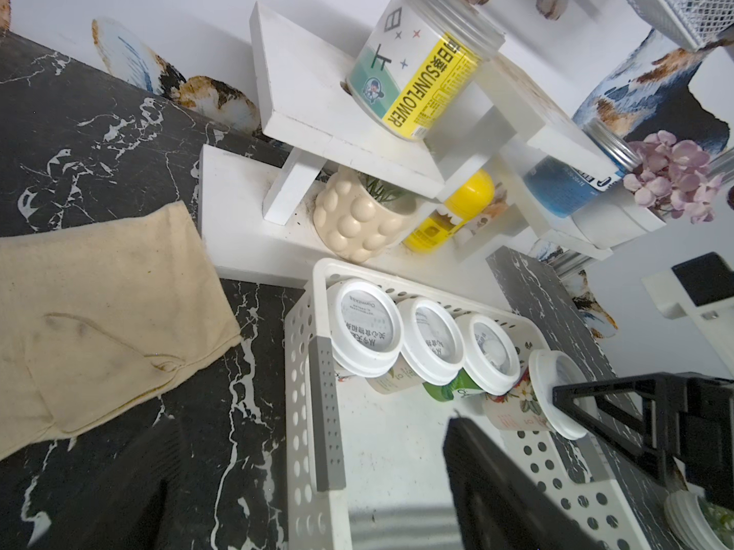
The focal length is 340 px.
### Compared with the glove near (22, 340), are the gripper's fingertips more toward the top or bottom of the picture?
bottom

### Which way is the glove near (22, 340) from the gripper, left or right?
left

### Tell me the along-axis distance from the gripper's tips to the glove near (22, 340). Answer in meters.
0.091

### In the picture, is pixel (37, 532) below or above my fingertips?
below

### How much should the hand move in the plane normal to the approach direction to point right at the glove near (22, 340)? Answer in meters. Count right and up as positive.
(-0.171, -0.048)

